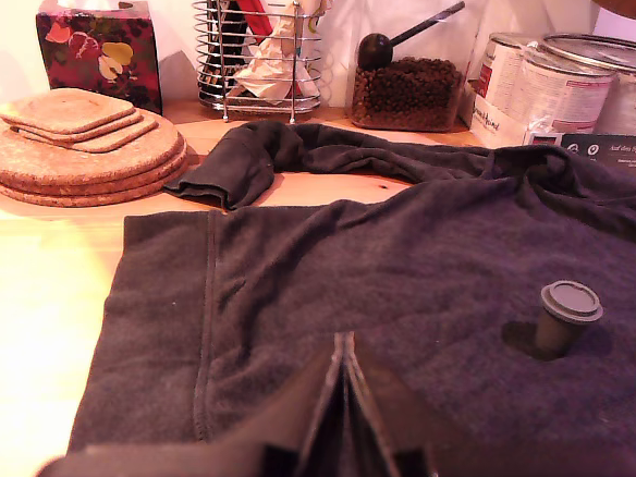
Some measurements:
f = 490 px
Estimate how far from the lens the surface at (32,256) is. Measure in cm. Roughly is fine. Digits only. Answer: 33
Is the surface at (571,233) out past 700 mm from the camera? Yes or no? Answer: No.
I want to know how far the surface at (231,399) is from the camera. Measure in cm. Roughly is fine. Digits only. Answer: 24
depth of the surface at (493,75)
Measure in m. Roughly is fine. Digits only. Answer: 0.59
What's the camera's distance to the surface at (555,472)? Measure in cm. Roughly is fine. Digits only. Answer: 5
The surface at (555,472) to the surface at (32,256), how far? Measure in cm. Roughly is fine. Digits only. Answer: 35
